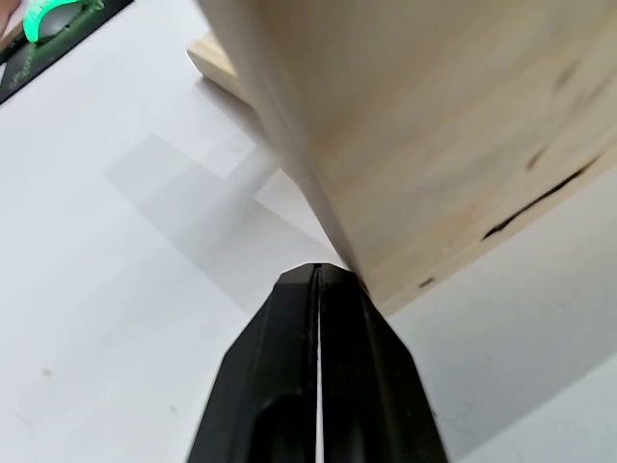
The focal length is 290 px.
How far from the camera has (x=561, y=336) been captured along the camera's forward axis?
9.9 cm

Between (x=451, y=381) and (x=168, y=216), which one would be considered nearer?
(x=451, y=381)

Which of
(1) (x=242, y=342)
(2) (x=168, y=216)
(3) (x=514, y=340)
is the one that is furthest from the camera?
(2) (x=168, y=216)

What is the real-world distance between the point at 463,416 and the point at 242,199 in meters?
0.144

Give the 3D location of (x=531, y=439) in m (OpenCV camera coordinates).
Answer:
(0.068, 0.058, 0.091)

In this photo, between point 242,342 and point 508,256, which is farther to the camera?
point 508,256

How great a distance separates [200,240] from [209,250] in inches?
0.40

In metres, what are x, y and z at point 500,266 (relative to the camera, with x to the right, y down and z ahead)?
(0.072, 0.005, 0.113)

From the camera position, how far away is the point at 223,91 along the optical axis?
0.221m

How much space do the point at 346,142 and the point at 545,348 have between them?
9.8 cm

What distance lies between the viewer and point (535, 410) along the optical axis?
0.306 ft

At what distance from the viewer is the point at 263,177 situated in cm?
17.1

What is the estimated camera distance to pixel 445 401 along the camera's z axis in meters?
0.101

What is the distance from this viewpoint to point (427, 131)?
0.068 m

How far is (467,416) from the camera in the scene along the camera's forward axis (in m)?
0.098

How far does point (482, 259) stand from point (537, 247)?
0.065 feet

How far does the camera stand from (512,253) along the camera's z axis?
0.114 m

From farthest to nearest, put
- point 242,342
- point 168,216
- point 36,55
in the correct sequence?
point 36,55, point 168,216, point 242,342

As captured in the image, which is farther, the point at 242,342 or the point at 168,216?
the point at 168,216

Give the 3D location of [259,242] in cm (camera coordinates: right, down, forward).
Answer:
(-2.9, -0.5, 15.2)

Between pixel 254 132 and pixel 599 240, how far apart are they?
18.2 centimetres

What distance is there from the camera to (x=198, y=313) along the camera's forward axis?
14.5cm
